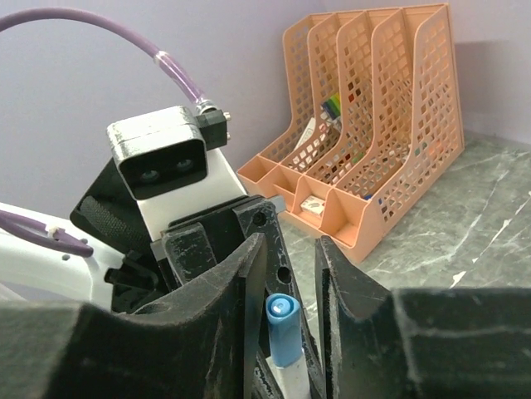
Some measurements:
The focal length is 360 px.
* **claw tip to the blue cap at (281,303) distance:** 1 inch
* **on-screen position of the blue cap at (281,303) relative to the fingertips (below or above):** below
